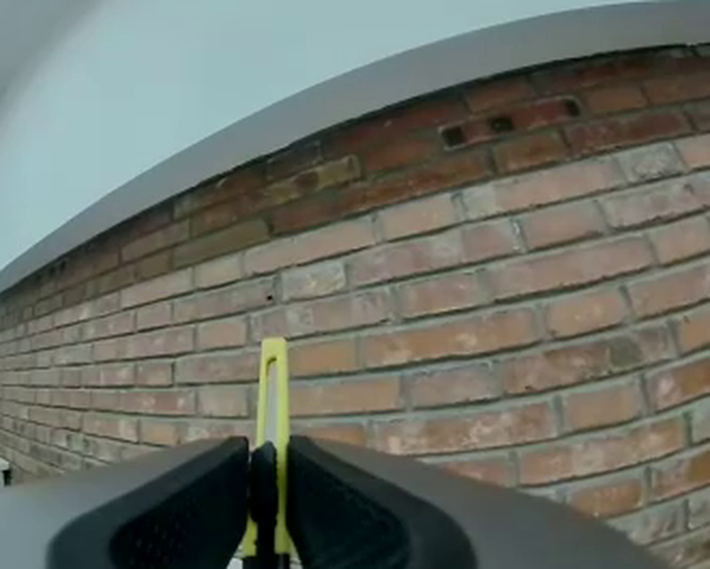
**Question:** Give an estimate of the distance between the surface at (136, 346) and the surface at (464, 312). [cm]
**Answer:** ~62.2 cm

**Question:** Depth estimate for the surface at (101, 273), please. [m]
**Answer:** ~0.648 m

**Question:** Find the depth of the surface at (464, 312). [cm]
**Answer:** ~42.5 cm

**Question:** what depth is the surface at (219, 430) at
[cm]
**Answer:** ~47.7 cm

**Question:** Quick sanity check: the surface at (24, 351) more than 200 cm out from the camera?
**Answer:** No

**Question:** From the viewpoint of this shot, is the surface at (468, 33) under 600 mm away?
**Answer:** Yes

